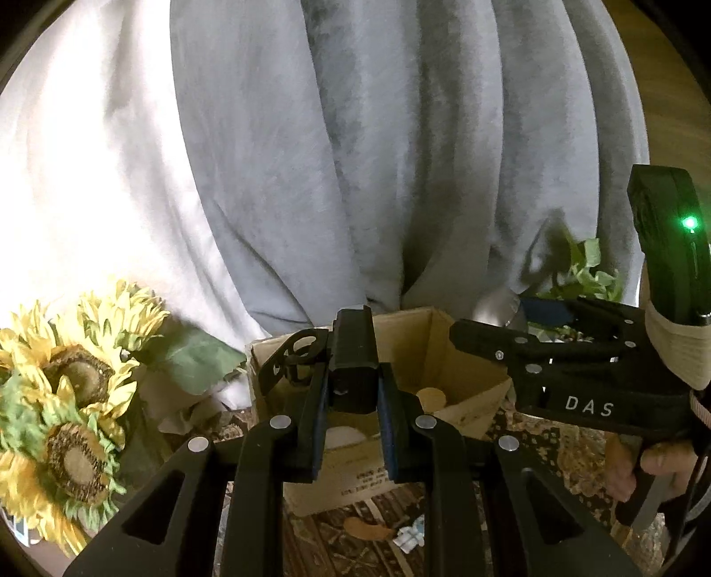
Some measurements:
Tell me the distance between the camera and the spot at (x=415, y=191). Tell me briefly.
I'd estimate 30.0 cm.
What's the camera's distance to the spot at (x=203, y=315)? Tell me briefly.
25.7 cm.
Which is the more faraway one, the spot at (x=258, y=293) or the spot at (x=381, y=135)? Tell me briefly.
The spot at (x=258, y=293), I'd say.
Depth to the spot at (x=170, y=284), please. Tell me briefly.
Estimated at 22.2 cm.
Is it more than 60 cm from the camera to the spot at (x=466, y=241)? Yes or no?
No.
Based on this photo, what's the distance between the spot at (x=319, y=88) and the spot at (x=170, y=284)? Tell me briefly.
Estimated: 23.4 cm.
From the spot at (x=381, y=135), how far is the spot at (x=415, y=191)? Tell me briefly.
Around 9.2 cm.
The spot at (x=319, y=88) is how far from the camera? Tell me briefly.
Depth: 19.4 cm.
